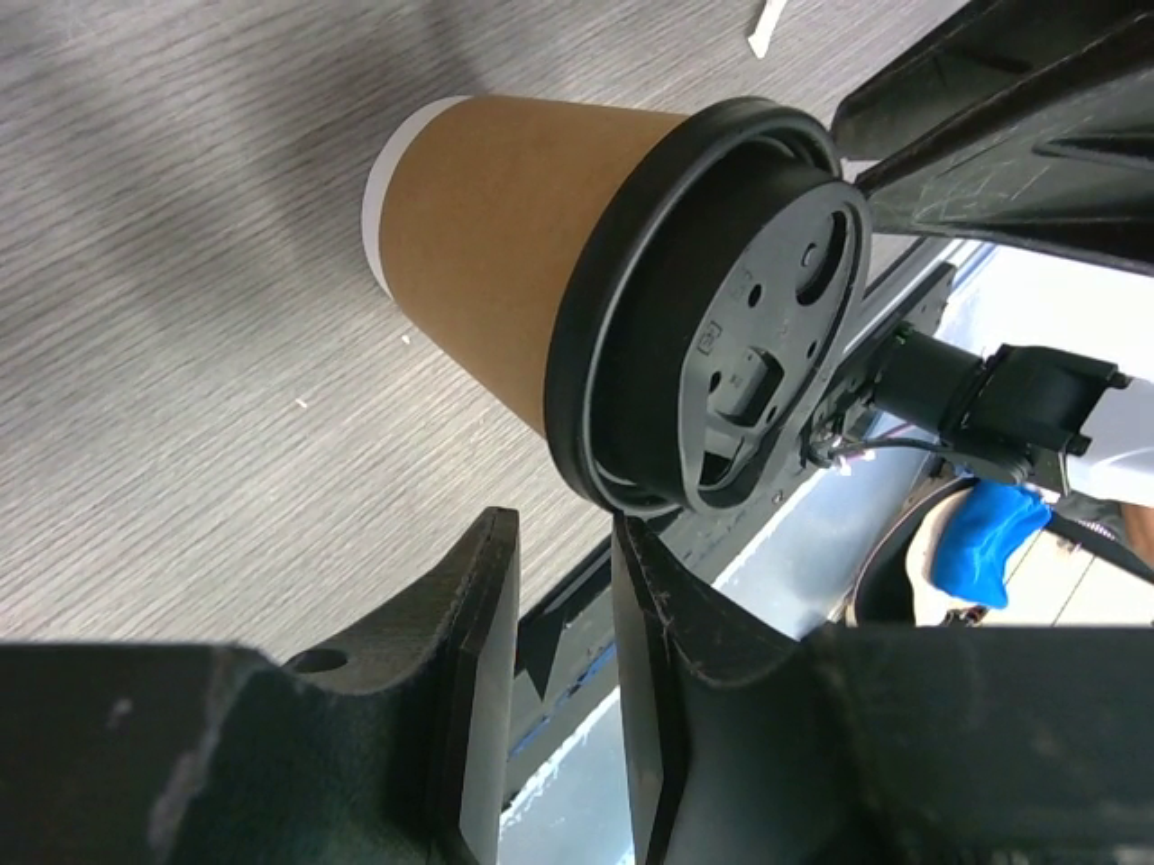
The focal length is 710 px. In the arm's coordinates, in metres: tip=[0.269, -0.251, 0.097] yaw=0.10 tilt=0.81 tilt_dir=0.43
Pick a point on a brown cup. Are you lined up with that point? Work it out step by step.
Brown cup: pixel (491, 190)
Spot straight below the gripper: (350, 372)
Offset right in the image ≈ 0.013 m
Offset up in the image ≈ 0.060 m
Image right, in the arm's axes = (cos(yaw), sin(yaw)) = (cos(0.10), sin(0.10)) = (0.995, 0.100)
Image up, in the arm's axes = (-sin(yaw), cos(yaw)) = (-0.100, 0.995)
Move = offset right × image right + offset up × image up = 0.013 × (0.995, 0.100) + 0.060 × (-0.100, 0.995) = (0.007, 0.061) m
Goal = tip + move = (0.269, -0.251) + (0.007, 0.061) = (0.276, -0.190) m
Distance to move = √(0.007² + 0.061²) = 0.061 m
Lined up (within 0.02 m)? 0.061 ≥ 0.02, so no
